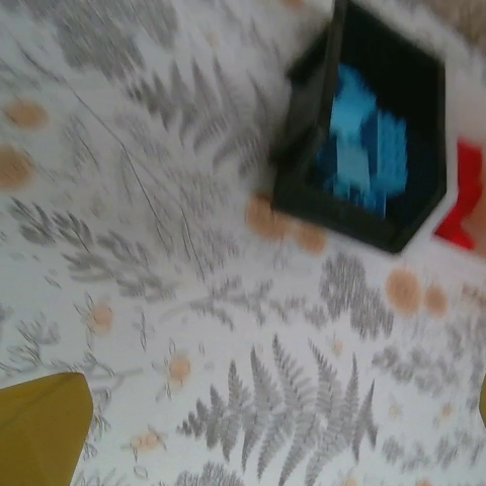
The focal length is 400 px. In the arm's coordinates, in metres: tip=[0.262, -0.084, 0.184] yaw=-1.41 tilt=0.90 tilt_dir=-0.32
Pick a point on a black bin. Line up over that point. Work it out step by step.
Black bin: at (406, 76)
Spot straight below the gripper: (141, 381)
Gap right in the picture ≈ 0.201 m
Gap up in the picture ≈ 0.261 m
Picture right, in the arm's axes = (cos(yaw), sin(yaw)) = (cos(-1.41), sin(-1.41)) = (0.160, -0.987)
Picture up, in the arm's axes = (-sin(yaw), cos(yaw)) = (0.987, 0.160)
Move = gap right × picture right + gap up × picture up = 0.201 × (0.160, -0.987) + 0.261 × (0.987, 0.160) = (0.290, -0.157) m
Target = tip + move = (0.262, -0.084) + (0.290, -0.157) = (0.552, -0.241) m
Distance to move = √(0.290² + (-0.157)²) = 0.330 m
Lined up before the move (within 0.02 m)? 0.330 ≥ 0.02, so no
